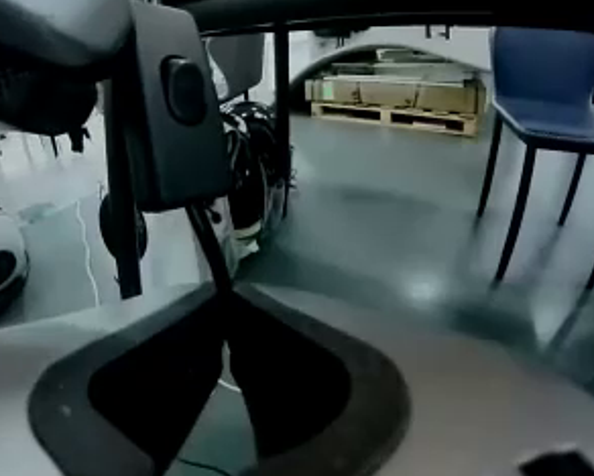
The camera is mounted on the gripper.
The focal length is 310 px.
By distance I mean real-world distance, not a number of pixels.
**How far is pixel (483, 129) from pixel (281, 102)? A rough figure will do. Tell me briefly.**
It's about 69 inches.

**Tell me the distance from the camera to pixel (493, 141). A rough figure will do. Tell me briefly.**
Maybe 40 inches.

**Depth reading at pixel (283, 88)? A rough figure will do. Tell me briefly.**
It's roughly 33 inches from the lens.

**Estimate the real-world distance between pixel (283, 88) and pixel (393, 218). A rough figure will do. Tell me briefly.**
Somewhere around 26 inches.

**Distance of pixel (483, 129) from camera < 200 inches?**
yes

**Pixel (418, 218) to pixel (493, 141), how far? A rough figure will do. Tell me briefly.**
That's roughly 15 inches.

